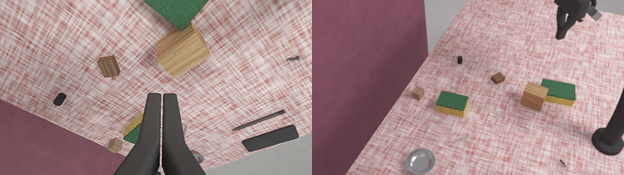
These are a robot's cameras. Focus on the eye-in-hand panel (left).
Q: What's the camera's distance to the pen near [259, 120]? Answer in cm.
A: 44.5cm
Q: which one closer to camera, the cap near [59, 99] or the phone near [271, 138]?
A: The cap
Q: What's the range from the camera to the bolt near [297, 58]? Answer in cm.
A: 32.6cm
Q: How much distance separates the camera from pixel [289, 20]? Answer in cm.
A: 28.8cm
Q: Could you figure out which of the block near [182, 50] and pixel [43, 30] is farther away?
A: Pixel [43, 30]
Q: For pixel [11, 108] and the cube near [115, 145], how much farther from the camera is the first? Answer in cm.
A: 21.5cm
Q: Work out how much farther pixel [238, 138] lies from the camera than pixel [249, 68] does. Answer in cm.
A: 16.3cm
